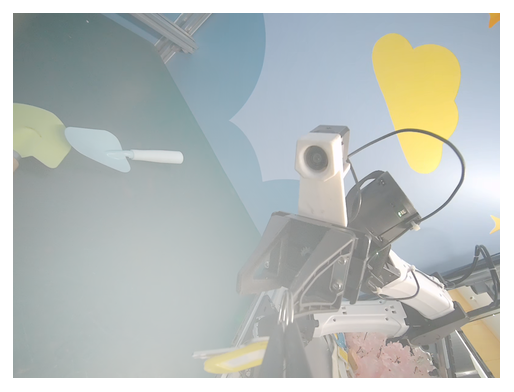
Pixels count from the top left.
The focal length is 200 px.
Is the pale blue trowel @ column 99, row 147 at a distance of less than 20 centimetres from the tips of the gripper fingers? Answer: no
